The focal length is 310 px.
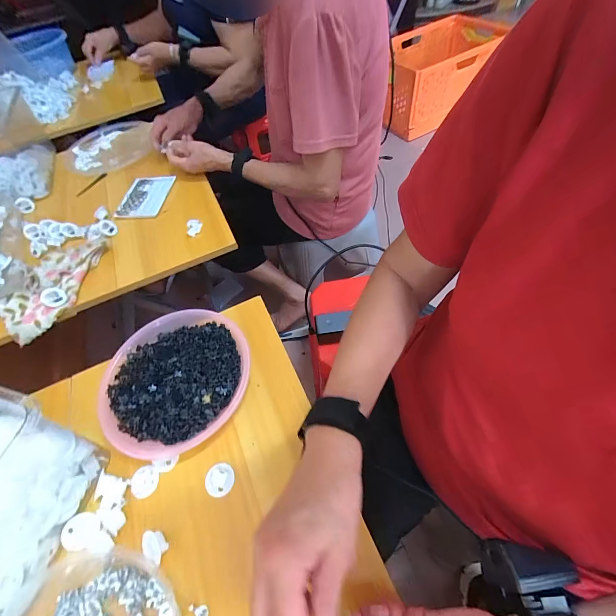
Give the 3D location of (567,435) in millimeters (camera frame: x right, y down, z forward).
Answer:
(180, 88, 216)

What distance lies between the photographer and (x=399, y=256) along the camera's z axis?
0.337 meters

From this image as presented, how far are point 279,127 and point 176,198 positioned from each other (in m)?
0.302

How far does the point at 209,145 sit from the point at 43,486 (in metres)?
0.614

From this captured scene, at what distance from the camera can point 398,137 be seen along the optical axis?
5.176ft

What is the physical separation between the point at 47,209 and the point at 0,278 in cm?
23.8

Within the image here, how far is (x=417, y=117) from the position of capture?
4.964 ft

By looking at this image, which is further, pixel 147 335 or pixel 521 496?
pixel 147 335

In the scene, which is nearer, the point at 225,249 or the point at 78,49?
the point at 225,249

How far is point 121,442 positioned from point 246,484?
5.96 inches

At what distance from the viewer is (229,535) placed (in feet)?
1.073

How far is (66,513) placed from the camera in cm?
33.7

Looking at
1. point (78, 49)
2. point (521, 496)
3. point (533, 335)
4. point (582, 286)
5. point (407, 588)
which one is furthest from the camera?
point (78, 49)

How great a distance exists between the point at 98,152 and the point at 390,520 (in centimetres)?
99.4

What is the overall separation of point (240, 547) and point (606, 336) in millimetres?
359

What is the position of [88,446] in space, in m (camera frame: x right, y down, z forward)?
(-0.245, 0.155, 0.349)

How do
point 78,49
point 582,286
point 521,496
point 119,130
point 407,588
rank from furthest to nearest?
point 78,49 → point 119,130 → point 407,588 → point 521,496 → point 582,286

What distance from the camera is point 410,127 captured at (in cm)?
154.8

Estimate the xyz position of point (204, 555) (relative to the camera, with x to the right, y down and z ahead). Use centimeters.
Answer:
(-10.6, 25.3, 31.9)

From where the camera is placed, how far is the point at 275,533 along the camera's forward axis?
0.685 feet

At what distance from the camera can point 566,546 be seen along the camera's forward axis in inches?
9.83

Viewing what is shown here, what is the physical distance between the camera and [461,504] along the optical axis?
0.346m

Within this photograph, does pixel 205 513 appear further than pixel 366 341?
Yes
